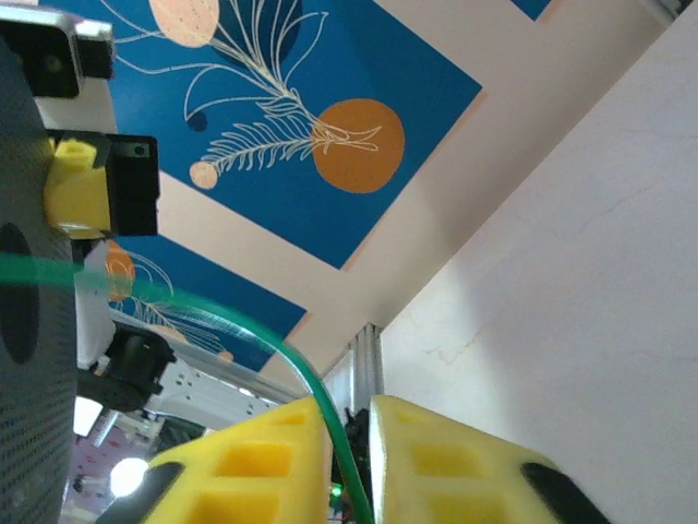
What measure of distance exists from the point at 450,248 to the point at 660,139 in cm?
39.1

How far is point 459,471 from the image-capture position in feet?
0.240

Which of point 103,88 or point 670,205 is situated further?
point 670,205

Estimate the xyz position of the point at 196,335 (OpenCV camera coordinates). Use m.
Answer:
(-0.320, 0.157, 0.912)

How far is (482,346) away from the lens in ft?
1.875

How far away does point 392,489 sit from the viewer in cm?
6.3

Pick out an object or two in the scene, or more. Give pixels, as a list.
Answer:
- green cable [296, 365]

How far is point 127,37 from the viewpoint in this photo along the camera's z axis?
25.13 inches

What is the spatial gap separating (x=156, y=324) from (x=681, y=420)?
0.867 meters

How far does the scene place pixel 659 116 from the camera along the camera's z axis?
498 mm

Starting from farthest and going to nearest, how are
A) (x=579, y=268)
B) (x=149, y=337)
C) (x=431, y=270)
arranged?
(x=431, y=270), (x=149, y=337), (x=579, y=268)

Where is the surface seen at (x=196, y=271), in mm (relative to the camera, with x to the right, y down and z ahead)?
(-303, 19, 864)

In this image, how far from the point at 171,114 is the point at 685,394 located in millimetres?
748

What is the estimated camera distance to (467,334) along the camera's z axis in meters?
0.611

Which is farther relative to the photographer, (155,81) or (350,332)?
(350,332)

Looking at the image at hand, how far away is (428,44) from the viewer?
0.633m

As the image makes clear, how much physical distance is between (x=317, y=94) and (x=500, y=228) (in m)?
0.356

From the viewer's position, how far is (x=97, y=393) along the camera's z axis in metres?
0.505
